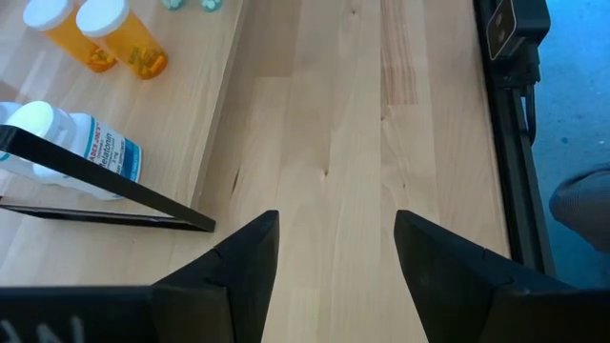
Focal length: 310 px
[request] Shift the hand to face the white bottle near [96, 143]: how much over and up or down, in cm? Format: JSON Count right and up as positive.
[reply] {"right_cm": -16.5, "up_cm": 0.1}
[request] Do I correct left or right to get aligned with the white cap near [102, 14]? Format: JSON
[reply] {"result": "left"}
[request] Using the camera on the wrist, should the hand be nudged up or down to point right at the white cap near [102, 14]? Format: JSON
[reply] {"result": "up"}
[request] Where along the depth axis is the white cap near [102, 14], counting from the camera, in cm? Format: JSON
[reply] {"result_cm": 25.5}
